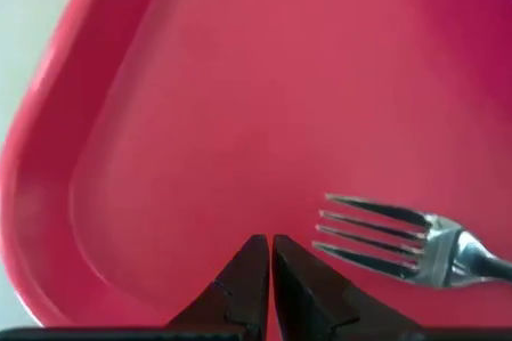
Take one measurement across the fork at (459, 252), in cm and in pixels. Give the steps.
Actual span ~ 2.4 cm
Edges: (452, 286), (465, 229)
Span in pixels = sqrt((465 - 452)**2 + (286 - 229)**2) = 58 px
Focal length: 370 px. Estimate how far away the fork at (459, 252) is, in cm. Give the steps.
Depth = focal length * actual span / span in pixels = 370 * 2.4 / 58 = 15.3 cm
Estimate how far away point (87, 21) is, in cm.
15.9
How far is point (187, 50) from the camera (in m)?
0.176
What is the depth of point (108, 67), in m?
0.175
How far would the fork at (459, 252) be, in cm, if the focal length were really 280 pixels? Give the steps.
Depth = focal length * actual span / span in pixels = 280 * 2.4 / 58 = 11.6 cm
